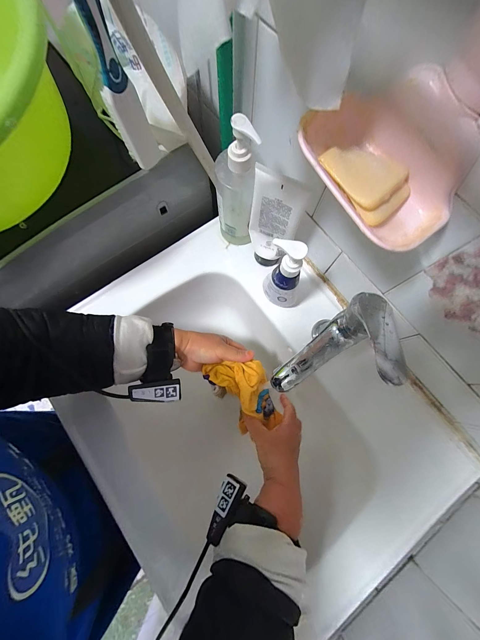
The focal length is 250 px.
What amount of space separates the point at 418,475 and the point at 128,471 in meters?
0.477

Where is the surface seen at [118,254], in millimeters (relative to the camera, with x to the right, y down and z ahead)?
(-219, -118, 442)

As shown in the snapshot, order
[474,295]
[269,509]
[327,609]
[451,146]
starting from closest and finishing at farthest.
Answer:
[474,295] < [451,146] < [269,509] < [327,609]

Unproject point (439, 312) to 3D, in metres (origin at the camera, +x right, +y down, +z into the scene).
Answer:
(0.236, -0.009, 0.291)

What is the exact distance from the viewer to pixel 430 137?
187mm

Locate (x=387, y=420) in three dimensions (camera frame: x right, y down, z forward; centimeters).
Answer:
(25.4, 17.4, 42.5)

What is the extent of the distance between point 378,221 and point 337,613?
0.496 meters

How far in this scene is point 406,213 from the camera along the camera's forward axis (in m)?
0.218

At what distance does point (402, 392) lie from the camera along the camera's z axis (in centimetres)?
41.4

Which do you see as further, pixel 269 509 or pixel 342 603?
pixel 342 603

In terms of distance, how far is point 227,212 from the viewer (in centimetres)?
39.2

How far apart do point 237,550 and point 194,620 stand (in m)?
0.068

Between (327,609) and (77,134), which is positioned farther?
(77,134)

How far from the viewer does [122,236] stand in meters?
0.420

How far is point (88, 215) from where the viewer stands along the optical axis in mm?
353

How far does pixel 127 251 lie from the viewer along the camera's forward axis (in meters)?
0.449

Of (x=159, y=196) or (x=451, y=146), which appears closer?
(x=451, y=146)

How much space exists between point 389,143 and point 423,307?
19.3 cm

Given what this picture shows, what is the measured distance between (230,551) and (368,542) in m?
0.246

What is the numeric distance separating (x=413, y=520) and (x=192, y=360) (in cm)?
40.9

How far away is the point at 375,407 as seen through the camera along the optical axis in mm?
433

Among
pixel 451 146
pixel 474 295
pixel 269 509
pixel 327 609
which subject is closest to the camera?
pixel 474 295

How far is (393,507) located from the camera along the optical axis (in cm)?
38.3
